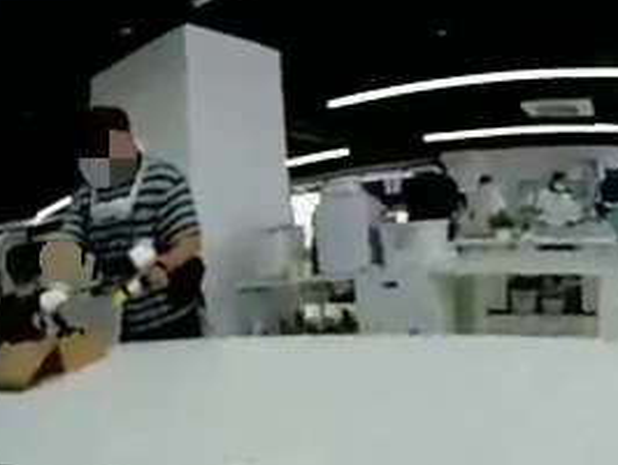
What distance is the point at [533, 124] from the camera at?
roughly 5.67 metres
The point at [205, 226] and the point at [29, 110]: which is further from the camera?
the point at [29, 110]
Ranking the point at [59, 384] and the point at [575, 133] by distance from the camera, which comes out farther?
the point at [575, 133]
How far away does the point at [533, 359] sit from the point where this was shot?
roughly 0.71 metres
how far apart the point at [533, 359] and the point at [59, 384]
roughly 1.03 metres
How far from the point at [205, 226] is the point at [575, 133]?
roughly 4.79 metres
